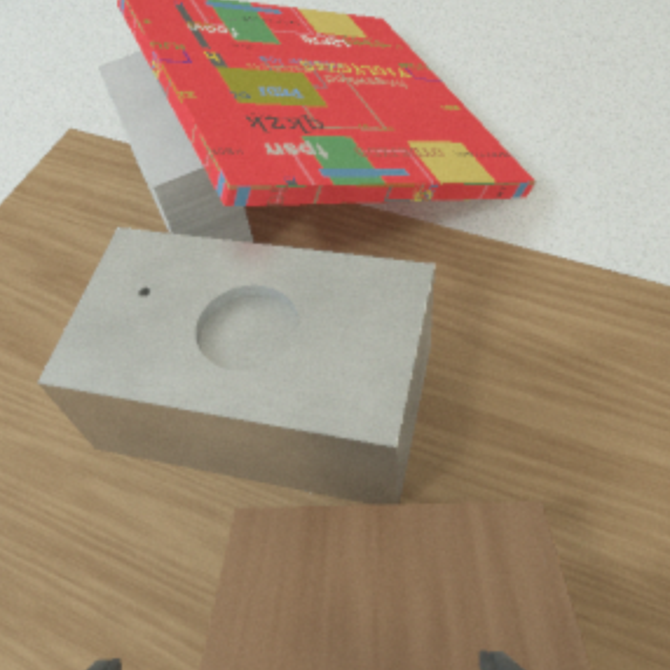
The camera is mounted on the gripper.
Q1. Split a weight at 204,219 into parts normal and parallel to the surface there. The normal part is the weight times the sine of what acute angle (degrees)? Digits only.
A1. 0

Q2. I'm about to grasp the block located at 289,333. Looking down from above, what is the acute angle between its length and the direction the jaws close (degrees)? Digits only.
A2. 16

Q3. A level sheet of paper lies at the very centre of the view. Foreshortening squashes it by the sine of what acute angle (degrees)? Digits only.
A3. 55

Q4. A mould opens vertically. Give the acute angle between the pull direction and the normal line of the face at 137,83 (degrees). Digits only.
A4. 0

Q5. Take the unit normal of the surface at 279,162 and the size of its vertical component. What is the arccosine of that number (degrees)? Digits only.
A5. 25

